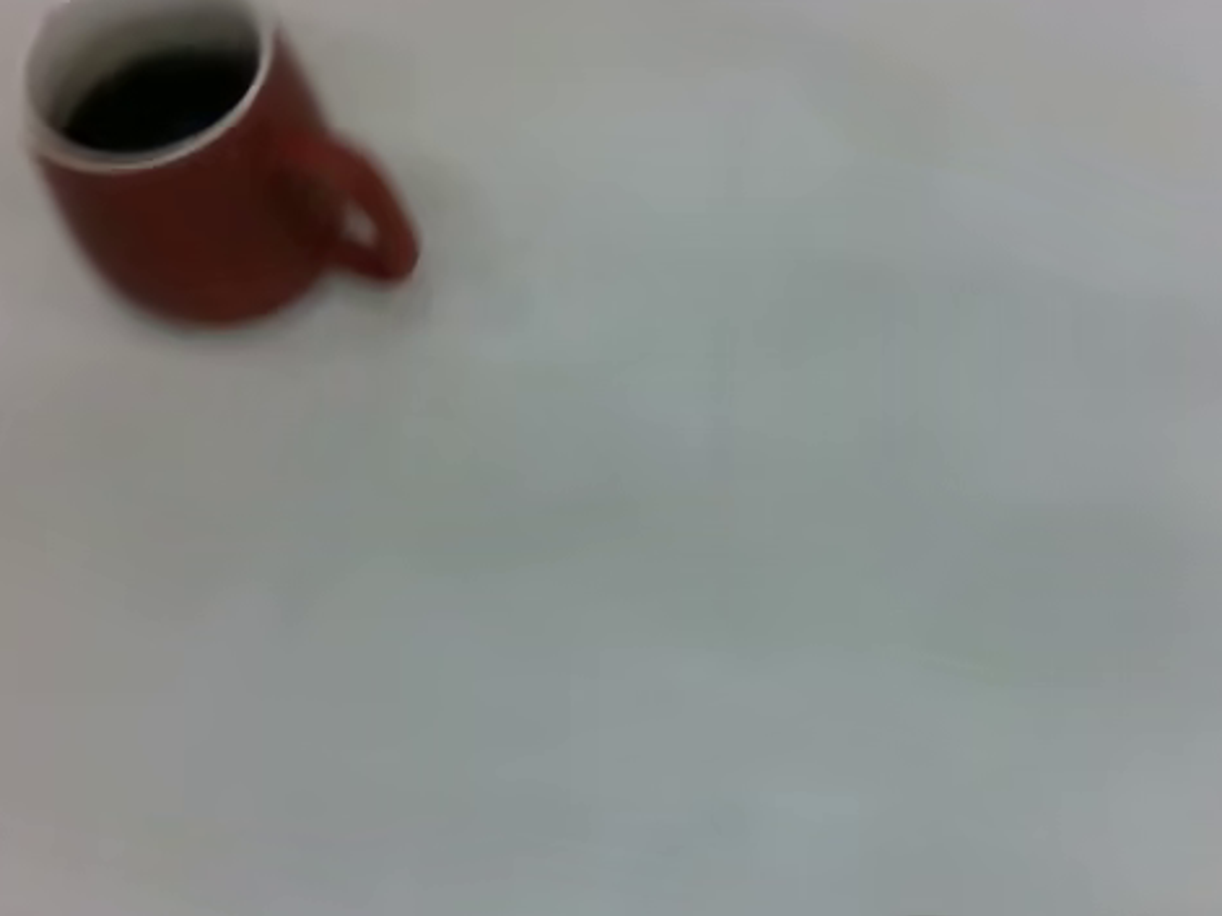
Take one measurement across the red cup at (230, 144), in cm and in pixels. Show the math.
Physical span ≈ 9.0 cm
Edges: (86, 250), (308, 88)
Span in pixels = √((308 − 86)² + (250 − 88)²) = 275 px
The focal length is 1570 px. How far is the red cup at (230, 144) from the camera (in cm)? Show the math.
Depth = focal length × physical span ÷ span in pixels = 1570 × 9.0 ÷ 275 = 51.4 cm
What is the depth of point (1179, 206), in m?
0.569
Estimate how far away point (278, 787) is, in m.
0.495
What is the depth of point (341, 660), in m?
0.511
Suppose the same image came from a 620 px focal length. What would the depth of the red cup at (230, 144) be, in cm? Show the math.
Depth = focal length × physical span ÷ span in pixels = 620 × 9.0 ÷ 275 = 20.3 cm
